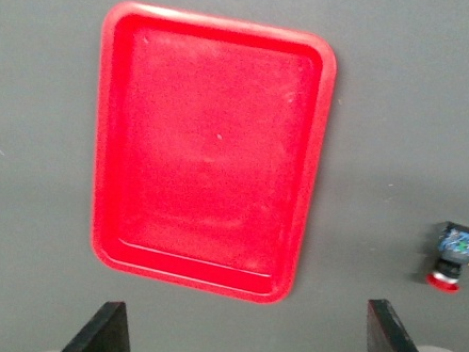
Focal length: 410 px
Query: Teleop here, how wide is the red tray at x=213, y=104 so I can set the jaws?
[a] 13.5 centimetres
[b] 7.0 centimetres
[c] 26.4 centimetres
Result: [c] 26.4 centimetres
